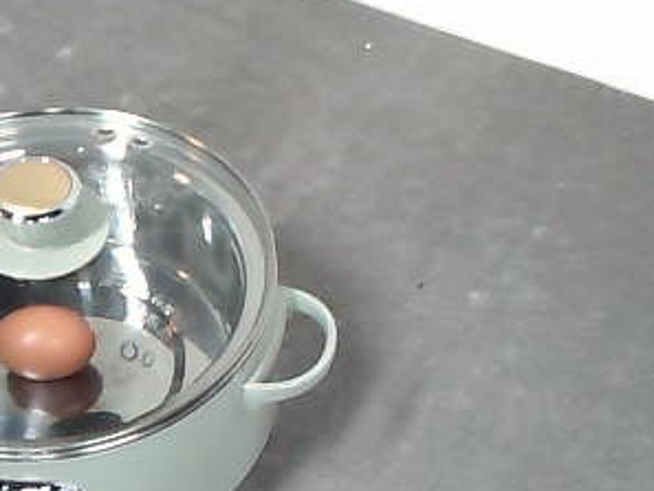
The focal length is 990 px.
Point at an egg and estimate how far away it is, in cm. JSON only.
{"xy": [42, 344], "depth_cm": 56.4}
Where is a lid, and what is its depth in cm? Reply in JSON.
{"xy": [170, 269], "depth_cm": 60.1}
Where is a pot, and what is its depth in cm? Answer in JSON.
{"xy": [86, 467], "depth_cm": 46.0}
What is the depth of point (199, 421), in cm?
47.9
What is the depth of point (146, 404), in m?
0.590
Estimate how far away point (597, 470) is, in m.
0.610
